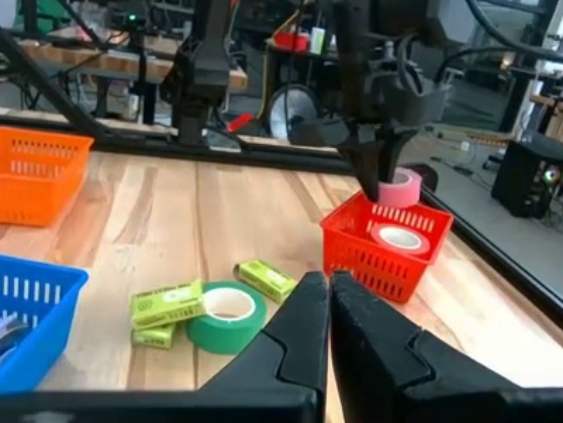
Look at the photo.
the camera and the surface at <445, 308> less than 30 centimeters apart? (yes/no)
no
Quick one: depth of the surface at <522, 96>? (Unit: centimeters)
415.4 centimeters
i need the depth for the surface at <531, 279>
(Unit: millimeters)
522 millimeters
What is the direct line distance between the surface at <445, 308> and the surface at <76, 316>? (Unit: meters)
0.347 meters
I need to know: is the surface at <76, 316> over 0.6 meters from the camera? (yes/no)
no
